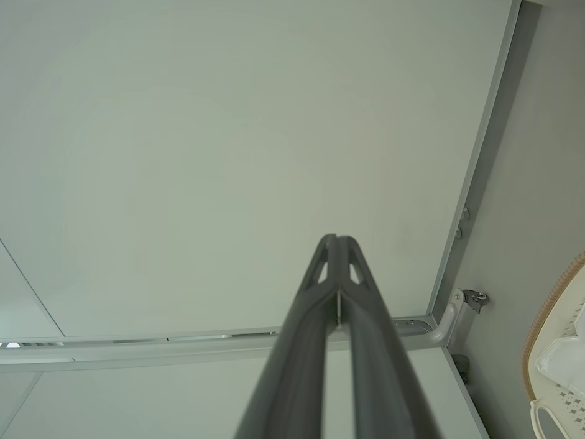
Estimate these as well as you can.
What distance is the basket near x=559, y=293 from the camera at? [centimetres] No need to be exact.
37
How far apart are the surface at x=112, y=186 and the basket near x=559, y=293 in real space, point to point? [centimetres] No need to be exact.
87
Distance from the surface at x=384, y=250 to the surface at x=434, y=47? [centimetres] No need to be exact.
51
